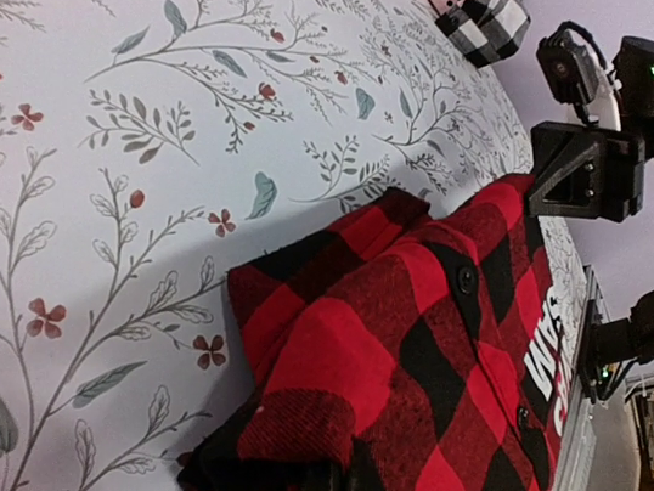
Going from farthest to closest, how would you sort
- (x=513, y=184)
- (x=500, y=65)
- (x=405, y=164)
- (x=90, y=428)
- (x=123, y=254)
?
(x=500, y=65) → (x=405, y=164) → (x=513, y=184) → (x=123, y=254) → (x=90, y=428)

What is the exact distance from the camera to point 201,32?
0.197m

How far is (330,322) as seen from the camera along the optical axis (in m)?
0.117

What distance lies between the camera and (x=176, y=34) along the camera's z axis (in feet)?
0.608

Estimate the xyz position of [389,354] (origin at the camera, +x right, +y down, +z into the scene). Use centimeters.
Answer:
(2.0, 3.5, 12.8)

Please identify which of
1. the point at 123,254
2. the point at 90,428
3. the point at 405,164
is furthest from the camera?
the point at 405,164

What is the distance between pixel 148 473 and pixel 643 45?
43.2 cm

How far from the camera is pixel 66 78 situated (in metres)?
0.138

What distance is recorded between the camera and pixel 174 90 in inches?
6.89

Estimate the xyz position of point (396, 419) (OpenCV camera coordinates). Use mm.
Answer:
(21, 54, 120)

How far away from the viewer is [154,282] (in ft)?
0.473

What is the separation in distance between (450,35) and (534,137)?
0.261 metres

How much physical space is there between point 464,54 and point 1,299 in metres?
0.569

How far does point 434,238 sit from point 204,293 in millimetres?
98

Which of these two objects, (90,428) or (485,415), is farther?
(485,415)

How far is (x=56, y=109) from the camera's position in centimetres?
13.3

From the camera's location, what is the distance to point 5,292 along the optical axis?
0.345ft

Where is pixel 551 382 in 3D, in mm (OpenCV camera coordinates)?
(142, 88, 228)

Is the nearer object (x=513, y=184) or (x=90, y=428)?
(x=90, y=428)

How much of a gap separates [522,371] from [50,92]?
0.263 m

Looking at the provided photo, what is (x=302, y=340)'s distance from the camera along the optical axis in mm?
113

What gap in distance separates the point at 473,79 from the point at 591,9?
302 mm

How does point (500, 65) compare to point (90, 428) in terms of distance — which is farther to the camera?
point (500, 65)
